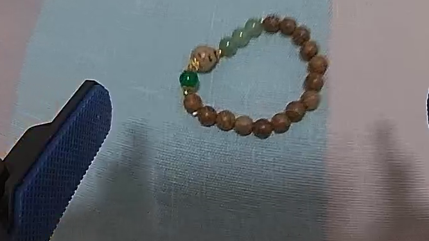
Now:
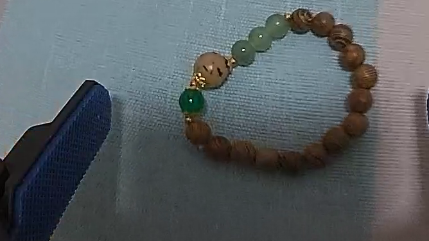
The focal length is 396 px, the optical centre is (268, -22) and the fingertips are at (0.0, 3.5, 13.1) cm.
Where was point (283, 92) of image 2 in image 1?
[256, 77]
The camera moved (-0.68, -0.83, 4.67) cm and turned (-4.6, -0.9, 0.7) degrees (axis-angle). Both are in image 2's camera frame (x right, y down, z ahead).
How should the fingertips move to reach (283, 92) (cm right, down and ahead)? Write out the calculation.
In image 1: (256, 77)
Lens distortion: small
Corrected for the turn = (256, 77) rotated by (4.6, 0.9, -0.7) degrees = (263, 44)
Parallax in y = 44 − 92 = -48 px
Pixels from centre = 44 − (-22) = 66 px
Depth = (focal length × move down − pixels from centre × move ahead) / parallax = (396 × (-0.83) − 66 × 4.67) / (-48) = (-328.68 − 308.22) / (-48) = -636.9 / (-48) = 13.3 cm
Right of the camera = (x − centre x) × depth / focal length = (283 − 268) × 13.3 / 396 = 0.5 cm
Down from the camera = (y − centre y) × depth / focal length = (92 − (-22)) × 13.3 / 396 = 3.8 cm
Offset = (right, down, depth) − fingertips = (0.5, 3.8, 13.3) − (0.0, 3.5, 13.1) = (0.5, 0.3, 0.2) cm
Between the fingers? yes
